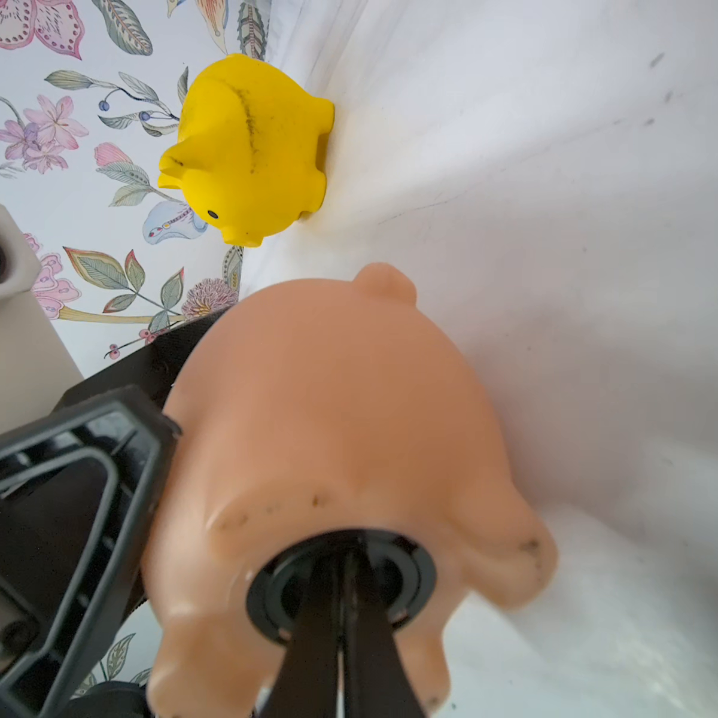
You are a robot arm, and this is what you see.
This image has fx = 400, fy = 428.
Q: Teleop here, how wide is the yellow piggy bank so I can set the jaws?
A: 9.8 centimetres.
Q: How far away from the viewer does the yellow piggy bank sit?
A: 25.3 centimetres.
